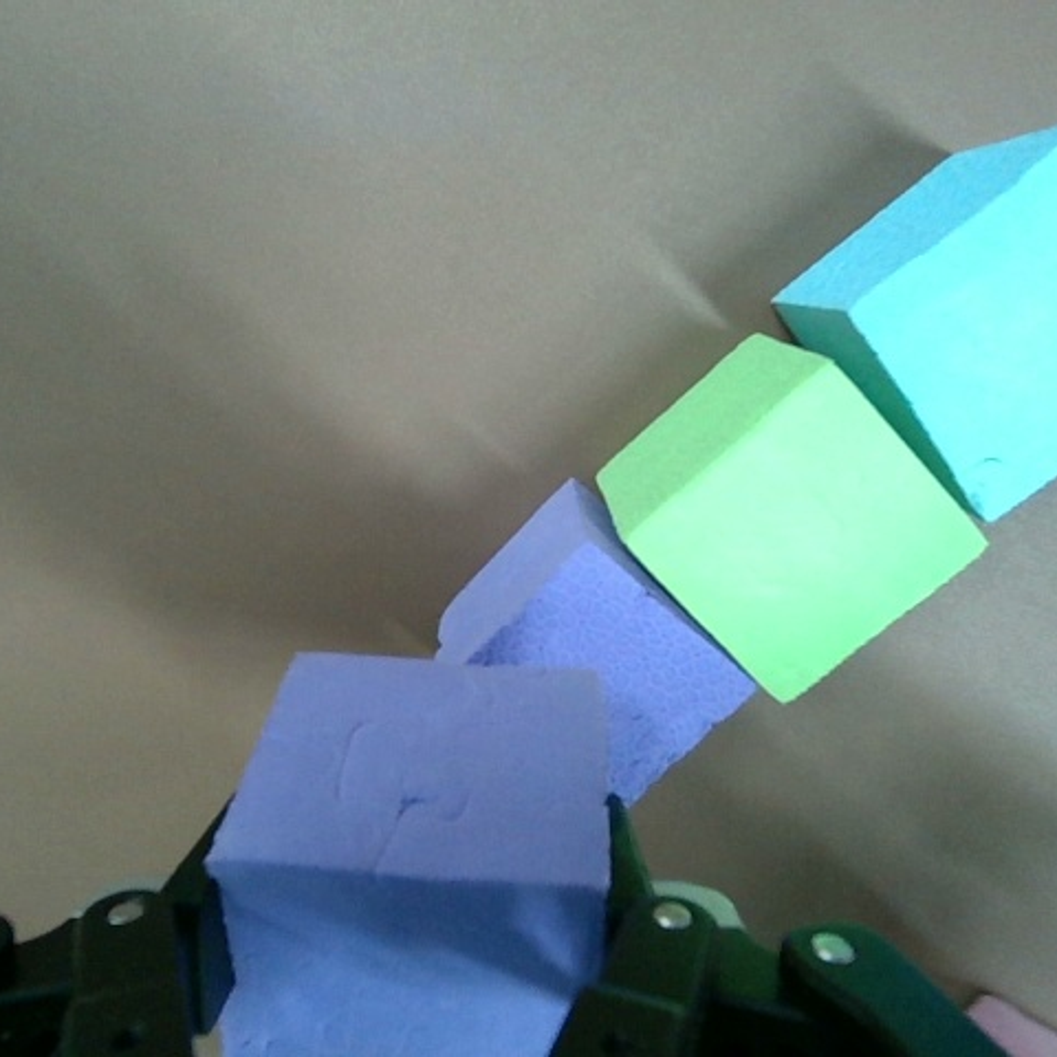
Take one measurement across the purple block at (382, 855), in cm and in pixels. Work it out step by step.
Real size ≈ 5.6 cm
Opposite edges: (210, 855), (608, 855)
Size in pixels = 608 - 210 = 398 px
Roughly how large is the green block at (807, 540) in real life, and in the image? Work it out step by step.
Real size ≈ 7.7 cm
Opposite edges: (682, 399), (884, 627)
Size in pixels = √((884 - 682)² + (627 - 399)²) = 305 px
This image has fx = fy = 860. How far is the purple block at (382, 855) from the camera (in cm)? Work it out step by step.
Distance = focal length · real size / size in pixels = 860 · 5.6 / 398 = 12.1 cm
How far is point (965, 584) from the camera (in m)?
0.257
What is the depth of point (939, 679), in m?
0.267
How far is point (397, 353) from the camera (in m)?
0.243
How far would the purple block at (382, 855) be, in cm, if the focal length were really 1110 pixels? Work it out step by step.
Distance = focal length · real size / size in pixels = 1110 · 5.6 / 398 = 15.6 cm
